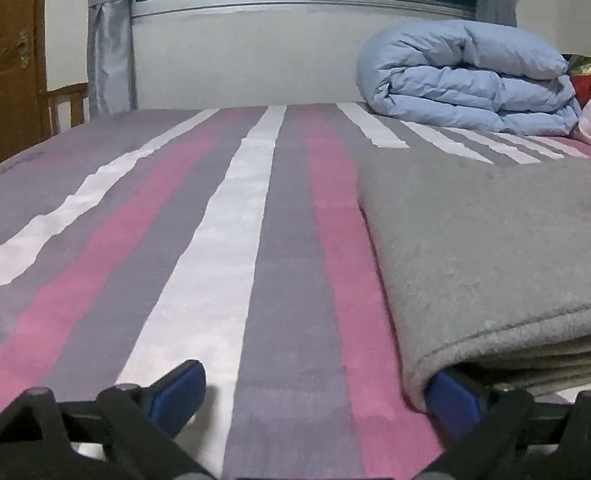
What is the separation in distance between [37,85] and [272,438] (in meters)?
1.965

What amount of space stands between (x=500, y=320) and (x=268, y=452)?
0.311 feet

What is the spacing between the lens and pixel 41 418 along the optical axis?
0.239 feet

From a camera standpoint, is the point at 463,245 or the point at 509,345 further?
the point at 463,245

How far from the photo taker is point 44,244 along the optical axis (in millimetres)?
313

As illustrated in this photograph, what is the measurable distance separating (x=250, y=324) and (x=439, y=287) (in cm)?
9.6

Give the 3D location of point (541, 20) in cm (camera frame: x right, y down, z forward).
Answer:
(116.1, -109.4, 151.1)

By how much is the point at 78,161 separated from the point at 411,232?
59.1 centimetres

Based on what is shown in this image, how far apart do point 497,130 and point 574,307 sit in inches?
32.72

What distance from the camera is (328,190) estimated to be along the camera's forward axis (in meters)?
0.398

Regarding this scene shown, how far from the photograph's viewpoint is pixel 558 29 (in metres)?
1.517

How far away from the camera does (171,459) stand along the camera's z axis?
0.064 meters

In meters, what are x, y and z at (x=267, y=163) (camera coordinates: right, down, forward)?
(-0.035, -0.094, 0.503)

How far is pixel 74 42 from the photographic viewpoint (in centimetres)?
145.7

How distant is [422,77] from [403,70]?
44 mm

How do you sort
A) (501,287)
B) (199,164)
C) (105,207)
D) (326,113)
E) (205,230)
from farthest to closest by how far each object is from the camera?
(326,113), (199,164), (105,207), (205,230), (501,287)

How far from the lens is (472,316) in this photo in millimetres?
136

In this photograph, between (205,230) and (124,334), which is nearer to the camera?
(124,334)

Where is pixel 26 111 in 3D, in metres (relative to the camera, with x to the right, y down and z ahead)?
(-1.254, -0.617, 1.541)

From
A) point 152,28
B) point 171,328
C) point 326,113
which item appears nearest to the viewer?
point 171,328

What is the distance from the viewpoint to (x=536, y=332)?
0.123 metres

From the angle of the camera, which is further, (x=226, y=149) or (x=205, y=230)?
(x=226, y=149)

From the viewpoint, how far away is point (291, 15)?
60.74 inches
